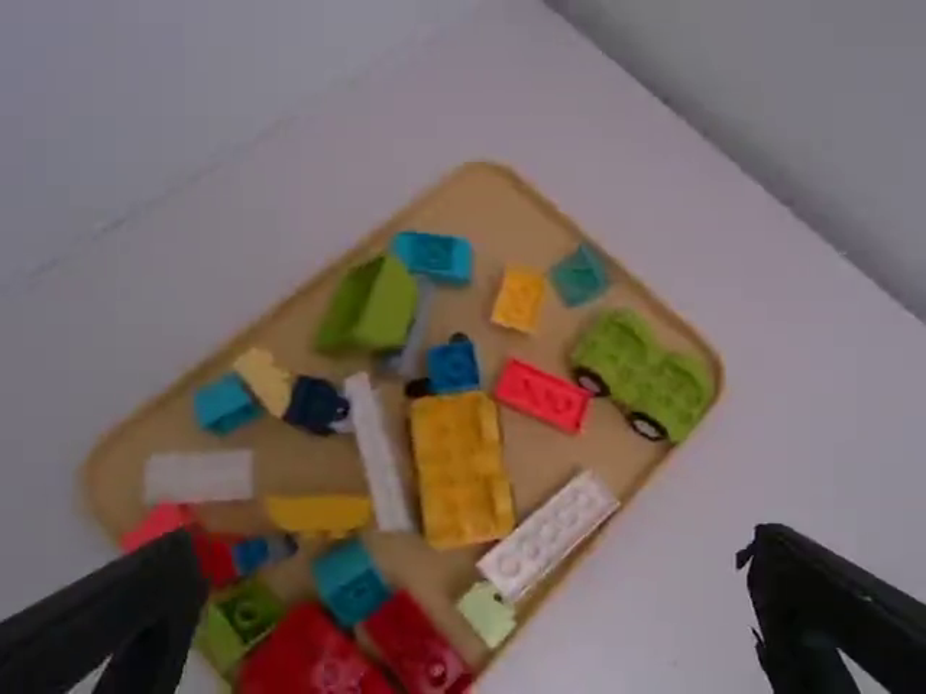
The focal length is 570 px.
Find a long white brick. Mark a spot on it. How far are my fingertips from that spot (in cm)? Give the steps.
Where the fingertips would meet: pixel (478, 557), depth ~ 9.5 cm
Long white brick: pixel (549, 532), depth ~ 36.2 cm
Forward = object depth - fingertip depth = 36.2 - 9.5 = 26.7 cm
Right of the fingertips ~ 4.7 cm
Down from the fingertips ~ 8.1 cm
Straight-line distance = sqrt(forward**2 + right**2 + down**2) = sqrt(26.7**2 + 4.7**2 + 8.1**2) = 28.3 cm
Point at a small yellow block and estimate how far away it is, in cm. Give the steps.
Location: (518, 301)
Edge pixels: (497, 292), (541, 305)
Size in pixels = sqrt((541 - 497)**2 + (305 - 292)**2) = 46 px
True size ~ 3.3 cm
Distance from the camera = focal length * true size / size in pixels = 570 * 3.3 / 46 = 40.9 cm
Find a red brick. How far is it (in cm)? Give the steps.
Location: (541, 395)
Edge pixels: (500, 376), (586, 414)
Size in pixels = sqrt((586 - 500)**2 + (414 - 376)**2) = 94 px
True size ~ 6.5 cm
Distance from the camera = focal length * true size / size in pixels = 570 * 6.5 / 94 = 39.4 cm
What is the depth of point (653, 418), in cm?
37.8
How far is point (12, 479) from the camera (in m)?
0.351
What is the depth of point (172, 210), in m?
0.431
